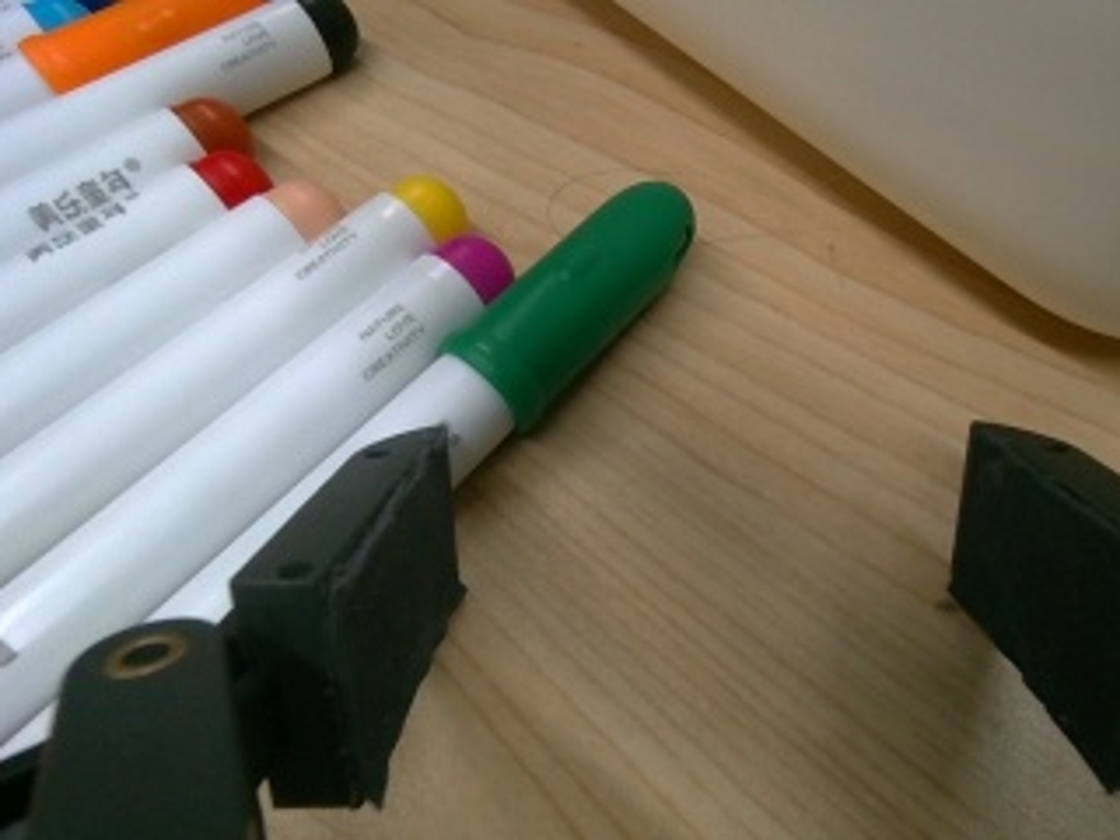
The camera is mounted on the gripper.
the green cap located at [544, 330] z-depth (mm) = 109
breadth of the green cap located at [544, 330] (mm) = 16
